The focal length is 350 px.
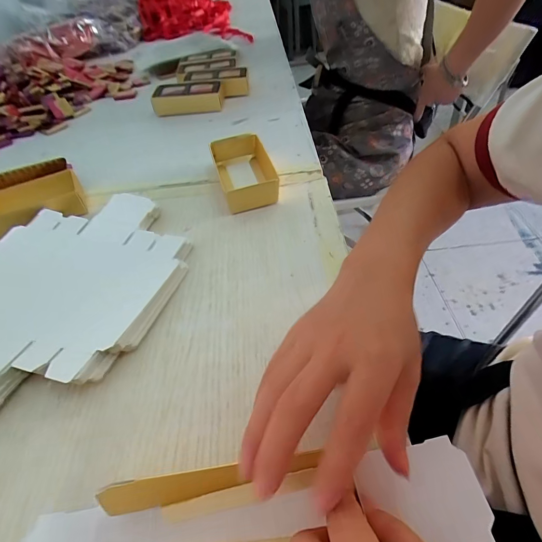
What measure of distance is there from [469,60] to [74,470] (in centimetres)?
83.9

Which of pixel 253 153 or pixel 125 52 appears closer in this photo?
pixel 253 153

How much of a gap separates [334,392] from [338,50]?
2.706 ft

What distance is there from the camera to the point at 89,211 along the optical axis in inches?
16.60

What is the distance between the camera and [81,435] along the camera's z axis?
9.33 inches

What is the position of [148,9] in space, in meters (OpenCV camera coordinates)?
(-0.358, -0.767, 1.028)

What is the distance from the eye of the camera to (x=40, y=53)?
2.574 ft

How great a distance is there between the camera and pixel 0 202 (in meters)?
0.412

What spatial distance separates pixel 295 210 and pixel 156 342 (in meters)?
0.202

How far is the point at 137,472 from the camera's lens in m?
0.220

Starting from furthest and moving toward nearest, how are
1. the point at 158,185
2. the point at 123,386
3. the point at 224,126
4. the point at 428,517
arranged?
the point at 224,126
the point at 158,185
the point at 123,386
the point at 428,517

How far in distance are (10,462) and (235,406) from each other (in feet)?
0.488

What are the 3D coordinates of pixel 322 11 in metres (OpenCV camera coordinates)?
(0.116, -0.584, 0.790)

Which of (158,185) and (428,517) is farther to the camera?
(158,185)

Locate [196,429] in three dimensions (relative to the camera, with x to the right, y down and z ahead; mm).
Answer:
(-50, 106, 233)

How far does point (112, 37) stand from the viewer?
915mm

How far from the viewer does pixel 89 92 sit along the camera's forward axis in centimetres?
70.4

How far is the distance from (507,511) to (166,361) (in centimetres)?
27.9

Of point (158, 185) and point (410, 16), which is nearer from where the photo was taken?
point (158, 185)

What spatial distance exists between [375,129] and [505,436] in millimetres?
742

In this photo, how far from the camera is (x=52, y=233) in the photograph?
1.183ft

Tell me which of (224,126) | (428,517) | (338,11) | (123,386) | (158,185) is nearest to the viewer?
(428,517)

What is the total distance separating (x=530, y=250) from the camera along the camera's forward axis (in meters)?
1.313
